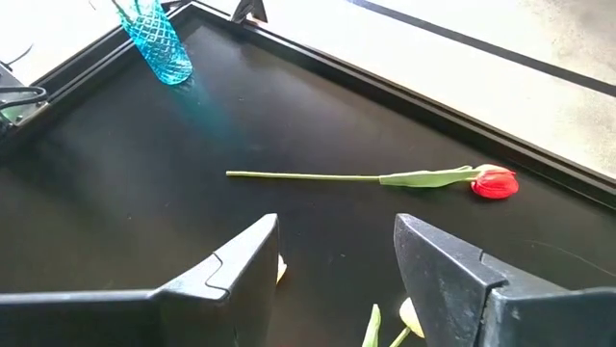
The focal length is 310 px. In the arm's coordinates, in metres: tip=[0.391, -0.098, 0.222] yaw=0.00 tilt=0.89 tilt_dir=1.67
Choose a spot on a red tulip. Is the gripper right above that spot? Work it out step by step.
Red tulip: pixel (493, 181)
Spot straight below the gripper: (351, 309)
Error right in the image ~ 0.159 m
Error up in the image ~ 0.124 m
Image right, in the arm's axes = (cos(yaw), sin(yaw)) = (cos(0.00), sin(0.00)) = (1.000, 0.000)
Image up, in the arm's axes = (-sin(yaw), cos(yaw)) = (0.000, 1.000)
Move = error right * image right + error up * image up = 0.159 * (1.000, 0.000) + 0.124 * (0.000, 1.000) = (0.159, 0.124) m
Goal = tip + move = (0.391, -0.098) + (0.159, 0.124) = (0.550, 0.026) m
Distance to move = sqrt(0.159**2 + 0.124**2) = 0.202 m
Lined up (within 0.02 m)? 0.202 >= 0.02, so no
